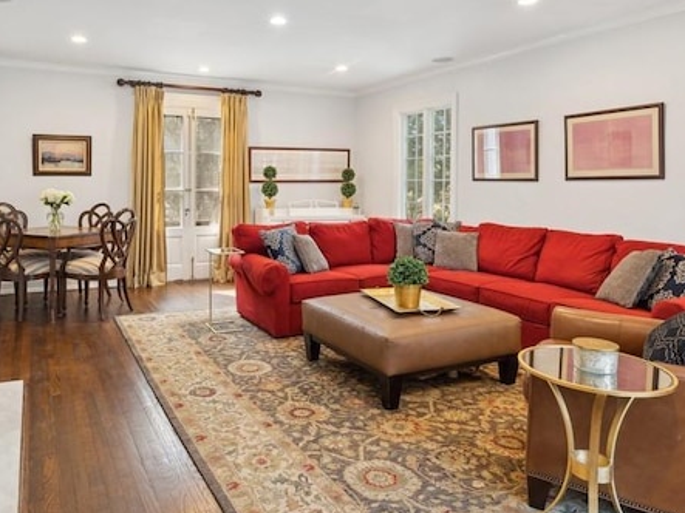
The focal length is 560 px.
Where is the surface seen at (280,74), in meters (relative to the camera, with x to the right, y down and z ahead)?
(-0.78, -2.26, 6.80)

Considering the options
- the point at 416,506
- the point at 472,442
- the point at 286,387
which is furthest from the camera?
the point at 286,387

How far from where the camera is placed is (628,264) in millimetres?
4012

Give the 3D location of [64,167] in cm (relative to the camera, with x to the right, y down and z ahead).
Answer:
(-321, -102, 609)

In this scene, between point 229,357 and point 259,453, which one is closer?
point 259,453

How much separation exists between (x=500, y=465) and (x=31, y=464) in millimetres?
2089

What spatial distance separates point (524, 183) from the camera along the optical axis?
18.6ft

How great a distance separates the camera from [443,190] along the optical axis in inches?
267

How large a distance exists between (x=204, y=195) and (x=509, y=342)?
467cm

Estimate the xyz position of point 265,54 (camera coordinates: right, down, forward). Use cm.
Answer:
(-82, -213, 572)

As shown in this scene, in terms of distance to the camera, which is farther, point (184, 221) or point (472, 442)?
point (184, 221)

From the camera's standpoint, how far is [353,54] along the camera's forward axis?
5.78m

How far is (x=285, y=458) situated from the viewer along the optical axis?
2.59 m

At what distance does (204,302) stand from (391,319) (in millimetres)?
2963

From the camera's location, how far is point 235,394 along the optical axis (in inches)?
130

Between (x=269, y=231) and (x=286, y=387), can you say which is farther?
(x=269, y=231)

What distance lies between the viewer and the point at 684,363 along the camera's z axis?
7.13ft

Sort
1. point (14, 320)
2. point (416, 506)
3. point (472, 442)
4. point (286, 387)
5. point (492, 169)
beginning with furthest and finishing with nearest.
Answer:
point (492, 169) → point (14, 320) → point (286, 387) → point (472, 442) → point (416, 506)

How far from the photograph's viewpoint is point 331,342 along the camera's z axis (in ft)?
12.0

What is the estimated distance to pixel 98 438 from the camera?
106 inches

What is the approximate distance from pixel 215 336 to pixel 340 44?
119 inches

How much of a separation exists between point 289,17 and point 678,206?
333 cm

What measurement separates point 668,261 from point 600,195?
51.4 inches
